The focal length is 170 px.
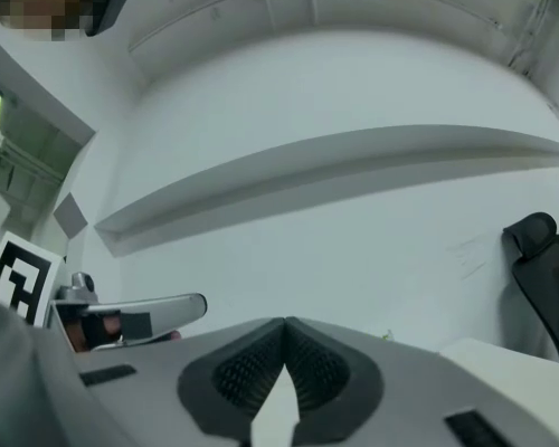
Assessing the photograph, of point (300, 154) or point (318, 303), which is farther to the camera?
point (300, 154)

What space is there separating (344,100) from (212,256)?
2.504 feet

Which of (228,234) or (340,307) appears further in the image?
(228,234)

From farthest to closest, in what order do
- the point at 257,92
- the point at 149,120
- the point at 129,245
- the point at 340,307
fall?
the point at 149,120 > the point at 129,245 > the point at 257,92 > the point at 340,307

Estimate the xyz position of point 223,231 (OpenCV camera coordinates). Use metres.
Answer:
(-0.215, 0.031, 0.623)

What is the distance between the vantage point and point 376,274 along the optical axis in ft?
1.536

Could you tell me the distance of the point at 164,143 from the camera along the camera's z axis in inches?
25.82

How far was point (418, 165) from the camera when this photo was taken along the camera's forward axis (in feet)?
1.825

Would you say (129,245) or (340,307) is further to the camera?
(129,245)

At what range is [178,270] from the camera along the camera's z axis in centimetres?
60.9

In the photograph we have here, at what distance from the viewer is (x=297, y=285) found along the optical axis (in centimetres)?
50.6

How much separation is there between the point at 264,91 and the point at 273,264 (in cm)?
71.6

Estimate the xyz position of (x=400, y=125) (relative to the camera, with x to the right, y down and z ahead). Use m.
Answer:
(0.404, -0.336, 0.451)

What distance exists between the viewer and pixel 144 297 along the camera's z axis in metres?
0.603

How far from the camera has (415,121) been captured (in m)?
0.447

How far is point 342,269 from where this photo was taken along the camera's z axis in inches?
19.46

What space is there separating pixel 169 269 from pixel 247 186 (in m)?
0.481

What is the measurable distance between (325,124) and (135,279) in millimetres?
1039

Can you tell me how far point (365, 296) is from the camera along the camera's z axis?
0.453 meters

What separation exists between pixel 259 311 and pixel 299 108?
71.2cm

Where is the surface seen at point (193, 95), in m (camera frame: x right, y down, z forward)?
(-0.475, -0.719, 0.764)

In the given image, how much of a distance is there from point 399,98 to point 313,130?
0.410 meters

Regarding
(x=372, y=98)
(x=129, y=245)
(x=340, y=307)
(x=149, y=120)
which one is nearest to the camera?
(x=340, y=307)
